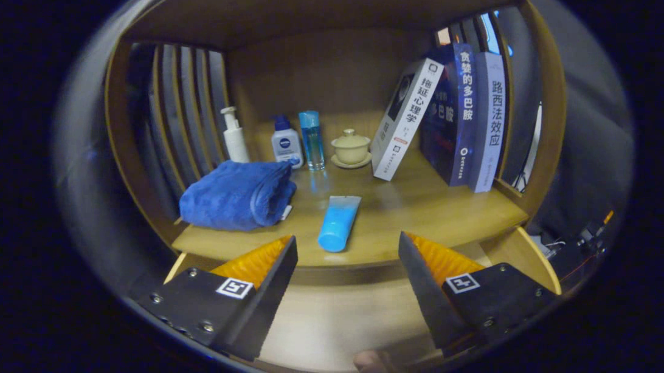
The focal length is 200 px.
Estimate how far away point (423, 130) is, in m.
0.434
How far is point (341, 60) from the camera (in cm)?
41.5
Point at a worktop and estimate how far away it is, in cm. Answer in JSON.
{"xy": [416, 212], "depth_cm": 25.9}
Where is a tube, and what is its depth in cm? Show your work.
Pixel: (338, 222)
Edge pixels: (323, 218), (352, 226)
Apparent size = √((352 - 323)² + (226 - 218)²) = 30 px
Physical size ≈ 3.5 cm
Depth = focal length × physical size / apparent size = 200 × 3.5 / 30 = 23.3 cm
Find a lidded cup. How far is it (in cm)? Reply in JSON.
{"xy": [351, 147], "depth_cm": 40.6}
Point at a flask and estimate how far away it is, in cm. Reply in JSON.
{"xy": [286, 143], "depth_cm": 43.9}
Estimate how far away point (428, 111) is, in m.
0.381
